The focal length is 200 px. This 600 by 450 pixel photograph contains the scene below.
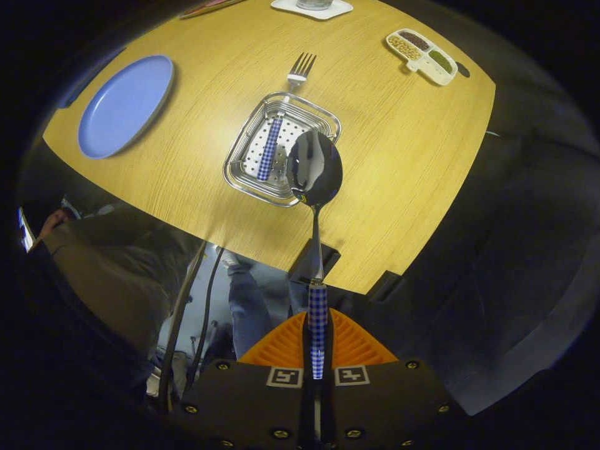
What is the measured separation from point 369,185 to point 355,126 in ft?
0.325

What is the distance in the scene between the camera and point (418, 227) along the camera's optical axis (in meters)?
0.316

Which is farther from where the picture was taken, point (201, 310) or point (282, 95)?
point (201, 310)

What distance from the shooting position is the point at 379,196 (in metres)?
0.285

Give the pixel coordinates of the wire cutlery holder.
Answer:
(240,150)

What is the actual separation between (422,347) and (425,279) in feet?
0.978

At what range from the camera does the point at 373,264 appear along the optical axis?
1.075 ft

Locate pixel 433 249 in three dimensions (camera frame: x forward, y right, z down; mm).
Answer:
(424, 326, 67)

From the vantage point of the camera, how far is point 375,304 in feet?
1.305

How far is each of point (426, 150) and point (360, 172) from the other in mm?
133

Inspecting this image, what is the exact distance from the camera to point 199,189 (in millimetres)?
244

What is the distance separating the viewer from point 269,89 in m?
0.211

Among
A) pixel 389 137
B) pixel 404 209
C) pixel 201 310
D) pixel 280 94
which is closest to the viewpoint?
pixel 280 94

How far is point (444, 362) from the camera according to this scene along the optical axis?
0.360m

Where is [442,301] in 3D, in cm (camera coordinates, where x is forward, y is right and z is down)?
(49.2, 44.7, 27.8)

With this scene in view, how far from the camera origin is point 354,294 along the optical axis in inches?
14.20

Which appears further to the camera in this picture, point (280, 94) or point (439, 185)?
point (439, 185)

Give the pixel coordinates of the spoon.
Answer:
(314, 167)

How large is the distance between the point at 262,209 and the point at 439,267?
1.591 ft
